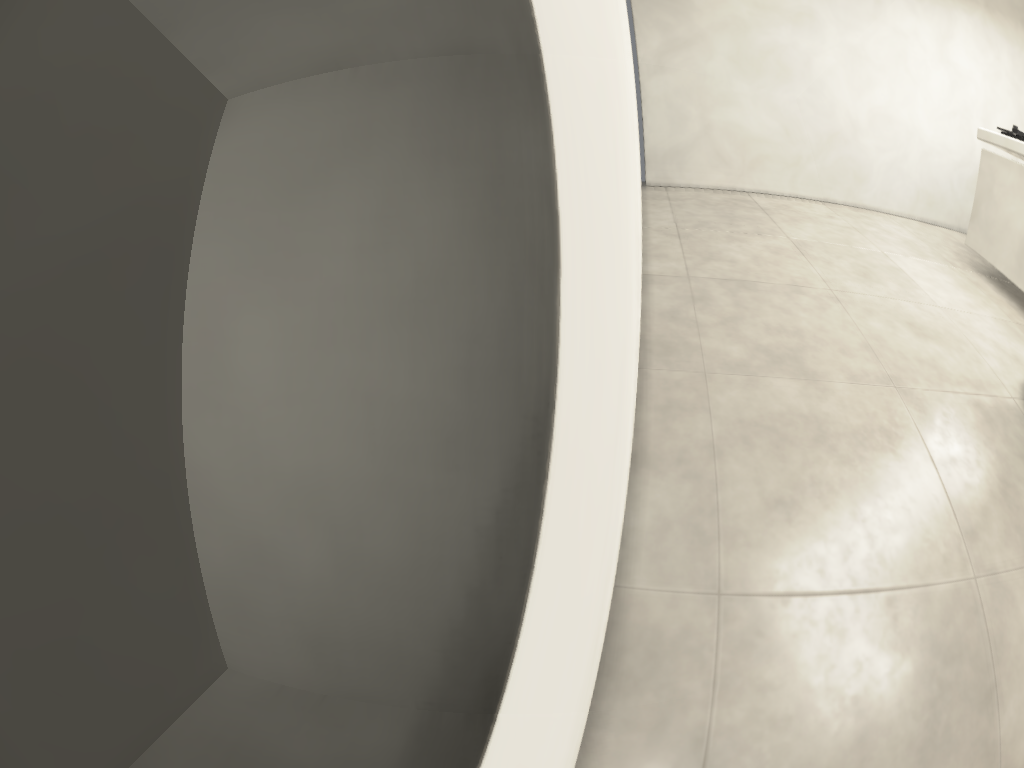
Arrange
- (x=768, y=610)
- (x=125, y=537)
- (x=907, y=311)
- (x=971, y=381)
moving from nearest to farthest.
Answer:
(x=125, y=537)
(x=768, y=610)
(x=971, y=381)
(x=907, y=311)

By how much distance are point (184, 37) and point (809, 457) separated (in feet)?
3.39

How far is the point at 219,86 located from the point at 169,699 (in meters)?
0.20

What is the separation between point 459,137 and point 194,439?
25.5 centimetres

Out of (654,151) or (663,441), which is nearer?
(663,441)

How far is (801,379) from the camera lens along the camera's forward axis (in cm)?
92.8

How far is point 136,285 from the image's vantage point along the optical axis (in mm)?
81

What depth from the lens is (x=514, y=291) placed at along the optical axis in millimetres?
407

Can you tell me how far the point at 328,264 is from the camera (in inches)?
6.30

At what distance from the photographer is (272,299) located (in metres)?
0.13

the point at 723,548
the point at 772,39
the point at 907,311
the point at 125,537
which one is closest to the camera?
the point at 125,537

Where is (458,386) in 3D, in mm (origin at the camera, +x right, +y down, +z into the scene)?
(-38, 2, 297)

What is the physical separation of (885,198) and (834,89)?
903mm

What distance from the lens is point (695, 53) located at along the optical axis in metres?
1.96

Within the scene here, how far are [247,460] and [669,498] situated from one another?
75.2cm

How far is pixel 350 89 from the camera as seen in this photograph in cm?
15.0

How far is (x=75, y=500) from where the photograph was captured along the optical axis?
6.3cm

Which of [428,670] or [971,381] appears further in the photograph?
[971,381]

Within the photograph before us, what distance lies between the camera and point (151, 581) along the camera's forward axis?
8.3 cm

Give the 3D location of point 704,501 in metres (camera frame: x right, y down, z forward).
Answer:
(0.364, 0.222, 0.718)

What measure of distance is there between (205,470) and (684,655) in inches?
25.78

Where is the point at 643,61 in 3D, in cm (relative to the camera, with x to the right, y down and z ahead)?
(86.4, -211.9, 210.2)

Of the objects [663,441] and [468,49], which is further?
[663,441]
